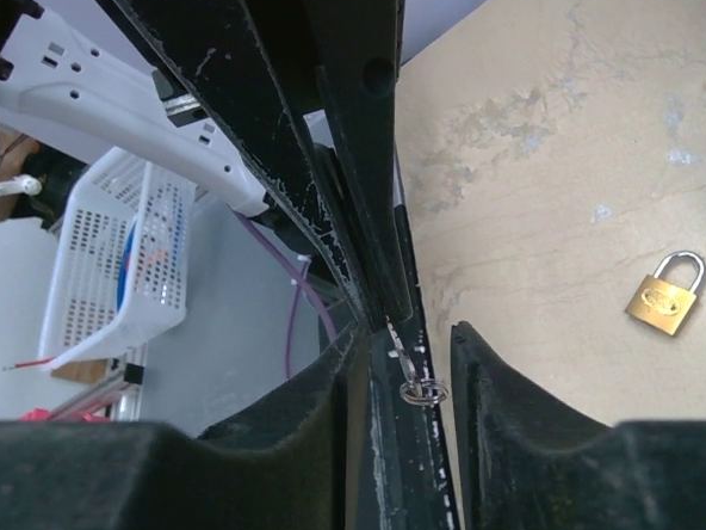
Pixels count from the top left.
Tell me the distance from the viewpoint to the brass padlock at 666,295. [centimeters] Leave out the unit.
32
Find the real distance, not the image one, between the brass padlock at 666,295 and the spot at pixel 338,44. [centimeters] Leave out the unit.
31
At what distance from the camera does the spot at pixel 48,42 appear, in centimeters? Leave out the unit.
37
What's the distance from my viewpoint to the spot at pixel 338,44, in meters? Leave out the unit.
0.11
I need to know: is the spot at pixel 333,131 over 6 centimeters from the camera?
Yes.
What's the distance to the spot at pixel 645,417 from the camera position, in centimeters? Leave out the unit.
31
